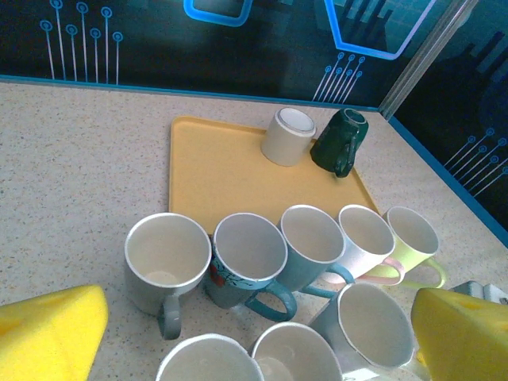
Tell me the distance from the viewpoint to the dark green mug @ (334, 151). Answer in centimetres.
60.1 cm.
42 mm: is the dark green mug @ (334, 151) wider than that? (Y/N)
Y.
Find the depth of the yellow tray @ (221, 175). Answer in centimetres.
52.3 cm.
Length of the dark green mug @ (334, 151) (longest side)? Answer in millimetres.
125 mm.
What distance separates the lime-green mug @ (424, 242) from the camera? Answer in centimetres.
44.4 cm.
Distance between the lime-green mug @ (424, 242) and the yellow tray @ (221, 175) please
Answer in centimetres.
32.8 cm.
